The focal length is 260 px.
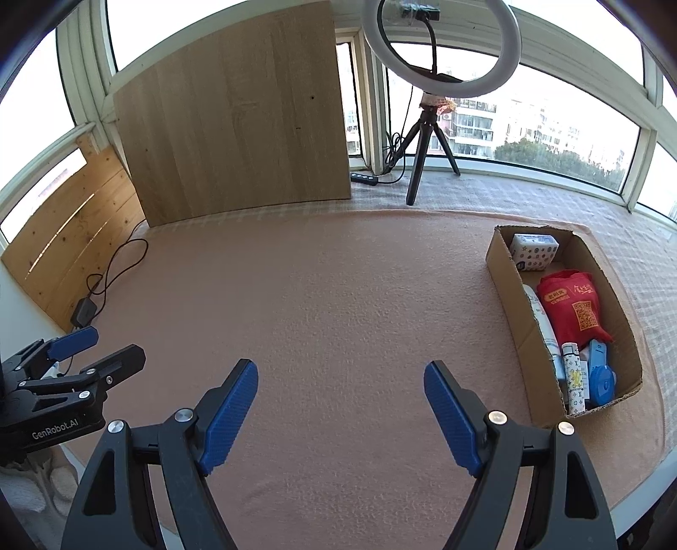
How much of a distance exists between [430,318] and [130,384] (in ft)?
1.428

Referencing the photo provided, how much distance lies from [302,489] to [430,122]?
1.870 feet

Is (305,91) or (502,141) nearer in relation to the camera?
(305,91)

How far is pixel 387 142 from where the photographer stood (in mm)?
481

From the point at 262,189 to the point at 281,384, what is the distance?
388 mm

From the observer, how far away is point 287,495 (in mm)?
192

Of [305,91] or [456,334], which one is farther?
[305,91]

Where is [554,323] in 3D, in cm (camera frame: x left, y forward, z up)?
(-25.7, 23.5, -3.5)

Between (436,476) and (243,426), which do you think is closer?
(436,476)

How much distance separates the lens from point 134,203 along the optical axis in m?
0.562

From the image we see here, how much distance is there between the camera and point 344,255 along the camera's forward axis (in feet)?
1.259

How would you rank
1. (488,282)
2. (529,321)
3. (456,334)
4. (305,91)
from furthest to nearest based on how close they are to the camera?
(305,91)
(488,282)
(456,334)
(529,321)

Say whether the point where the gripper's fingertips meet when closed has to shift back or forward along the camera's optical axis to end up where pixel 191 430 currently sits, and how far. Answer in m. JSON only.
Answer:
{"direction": "back", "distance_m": 0.065}

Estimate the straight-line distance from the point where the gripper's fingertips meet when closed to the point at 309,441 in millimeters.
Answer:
151

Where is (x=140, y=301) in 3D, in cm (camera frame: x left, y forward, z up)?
(37.5, 38.6, -1.3)

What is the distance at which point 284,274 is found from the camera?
0.375 metres

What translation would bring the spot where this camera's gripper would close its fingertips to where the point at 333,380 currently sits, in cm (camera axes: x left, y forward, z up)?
(0.8, 13.8, -5.6)

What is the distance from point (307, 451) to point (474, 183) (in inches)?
23.21

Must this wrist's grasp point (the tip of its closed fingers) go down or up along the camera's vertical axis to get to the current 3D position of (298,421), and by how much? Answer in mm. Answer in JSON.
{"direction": "down", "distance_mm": 94}

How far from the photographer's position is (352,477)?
0.201 metres

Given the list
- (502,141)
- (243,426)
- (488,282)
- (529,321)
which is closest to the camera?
(529,321)

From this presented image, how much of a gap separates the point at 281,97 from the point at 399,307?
1.336ft

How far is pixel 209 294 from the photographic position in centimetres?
37.1

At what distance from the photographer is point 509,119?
1.393 feet

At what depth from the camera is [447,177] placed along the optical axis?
0.514 metres

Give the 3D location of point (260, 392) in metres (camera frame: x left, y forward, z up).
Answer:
(0.089, 0.267, -0.109)

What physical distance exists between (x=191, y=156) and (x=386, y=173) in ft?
1.420
